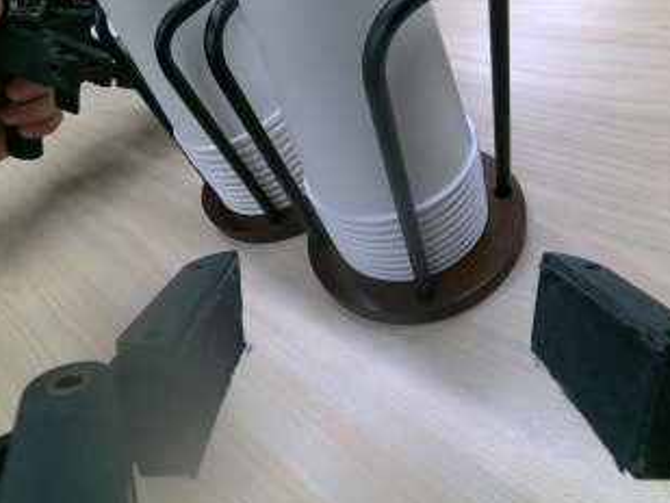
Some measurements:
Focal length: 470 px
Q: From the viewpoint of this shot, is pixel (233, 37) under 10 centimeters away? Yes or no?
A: no
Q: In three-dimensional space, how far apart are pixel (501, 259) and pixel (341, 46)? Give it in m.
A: 0.116
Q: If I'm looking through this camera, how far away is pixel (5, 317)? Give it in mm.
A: 317
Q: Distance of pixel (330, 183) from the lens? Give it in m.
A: 0.176
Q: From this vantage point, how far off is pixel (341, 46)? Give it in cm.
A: 13.4
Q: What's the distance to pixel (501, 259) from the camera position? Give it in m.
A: 0.202
